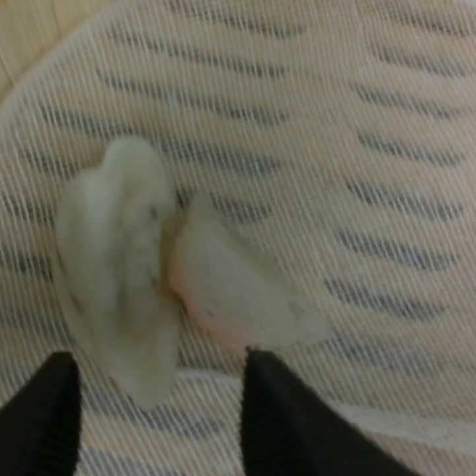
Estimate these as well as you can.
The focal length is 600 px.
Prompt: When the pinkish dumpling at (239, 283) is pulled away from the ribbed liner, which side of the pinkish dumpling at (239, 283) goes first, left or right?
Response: Left.

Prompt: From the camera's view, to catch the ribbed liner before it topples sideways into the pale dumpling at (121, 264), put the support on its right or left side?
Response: Left.

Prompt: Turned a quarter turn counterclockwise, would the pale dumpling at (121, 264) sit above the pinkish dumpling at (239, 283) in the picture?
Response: No.

